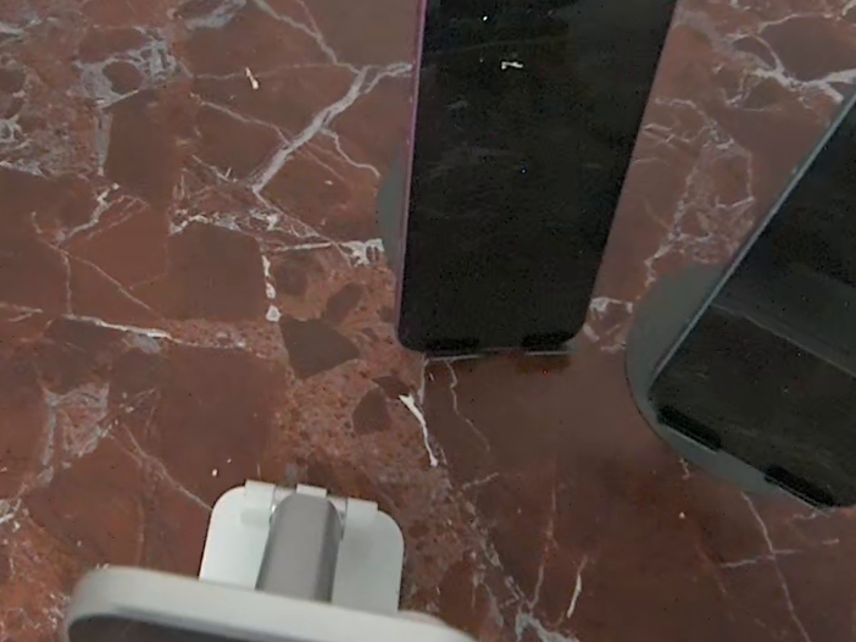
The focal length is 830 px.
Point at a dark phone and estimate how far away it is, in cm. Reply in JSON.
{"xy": [550, 17], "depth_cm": 22.6}
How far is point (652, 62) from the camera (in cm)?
23.7
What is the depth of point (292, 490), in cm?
27.1
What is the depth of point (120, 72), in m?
0.38
